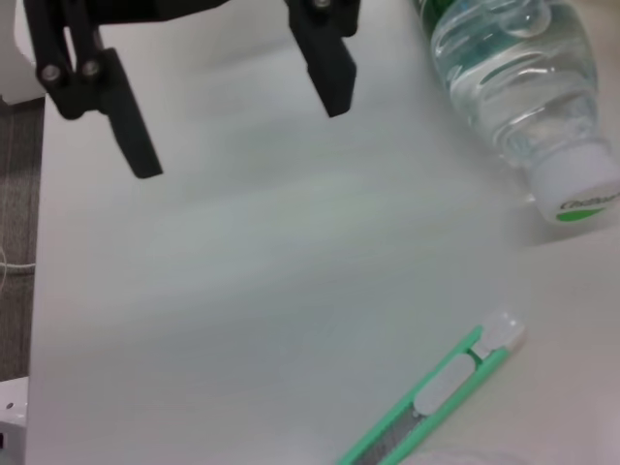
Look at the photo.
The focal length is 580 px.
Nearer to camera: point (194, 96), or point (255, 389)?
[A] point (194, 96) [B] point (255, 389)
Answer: [B] point (255, 389)
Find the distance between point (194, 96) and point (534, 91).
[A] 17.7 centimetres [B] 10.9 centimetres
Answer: [A] 17.7 centimetres
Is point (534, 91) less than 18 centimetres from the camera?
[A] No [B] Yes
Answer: [A] No
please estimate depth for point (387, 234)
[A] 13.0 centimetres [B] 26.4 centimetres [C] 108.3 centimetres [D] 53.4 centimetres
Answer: [B] 26.4 centimetres
